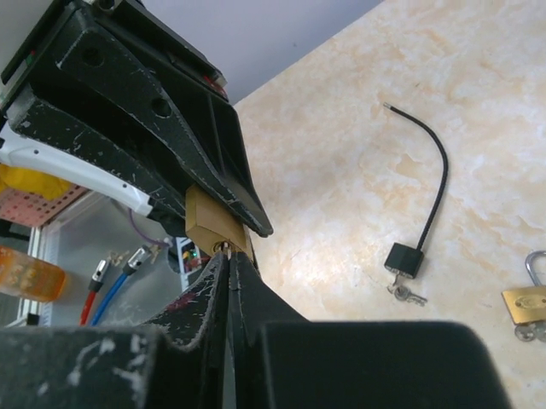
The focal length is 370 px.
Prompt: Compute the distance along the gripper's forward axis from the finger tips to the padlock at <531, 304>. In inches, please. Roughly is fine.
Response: 3 inches.

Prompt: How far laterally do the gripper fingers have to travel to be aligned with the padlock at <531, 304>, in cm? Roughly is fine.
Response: 27 centimetres right.

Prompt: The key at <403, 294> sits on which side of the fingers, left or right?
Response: Right.

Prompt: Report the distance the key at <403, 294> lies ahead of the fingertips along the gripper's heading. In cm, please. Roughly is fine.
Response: 11 centimetres.

